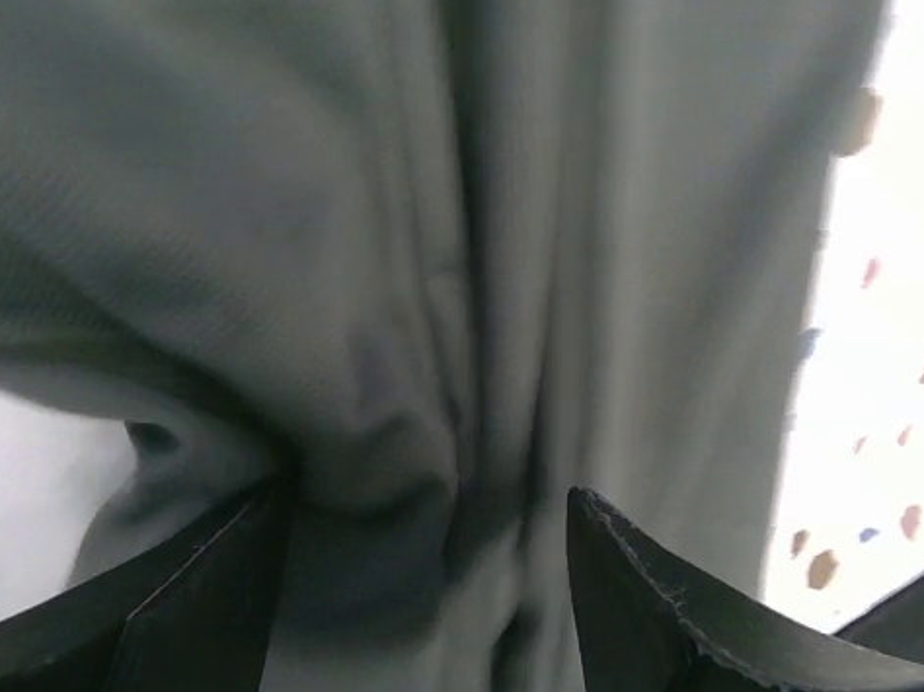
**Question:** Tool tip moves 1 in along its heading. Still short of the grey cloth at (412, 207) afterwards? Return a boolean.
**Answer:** true

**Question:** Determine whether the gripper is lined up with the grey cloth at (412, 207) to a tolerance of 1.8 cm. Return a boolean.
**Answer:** false

